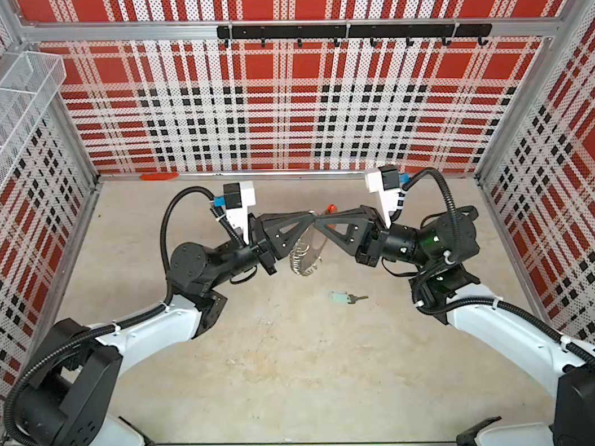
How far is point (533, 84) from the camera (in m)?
1.014
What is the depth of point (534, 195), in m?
1.051
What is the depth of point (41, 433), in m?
0.437
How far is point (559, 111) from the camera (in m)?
0.962
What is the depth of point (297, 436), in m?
0.788
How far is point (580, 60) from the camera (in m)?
0.896
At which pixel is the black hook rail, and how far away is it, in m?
(483, 32), 0.909 m
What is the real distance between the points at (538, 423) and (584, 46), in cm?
79.7
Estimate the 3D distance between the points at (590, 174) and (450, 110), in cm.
37.2
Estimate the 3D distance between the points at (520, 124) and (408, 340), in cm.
65.2
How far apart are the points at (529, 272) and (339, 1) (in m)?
0.826
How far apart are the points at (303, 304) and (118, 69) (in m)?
0.727
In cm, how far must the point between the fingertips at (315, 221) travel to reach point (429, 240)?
17.1
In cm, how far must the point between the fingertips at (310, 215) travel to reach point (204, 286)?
20.0
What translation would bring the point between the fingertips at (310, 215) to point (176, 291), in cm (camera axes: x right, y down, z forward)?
-21.0, 11.8, -1.9
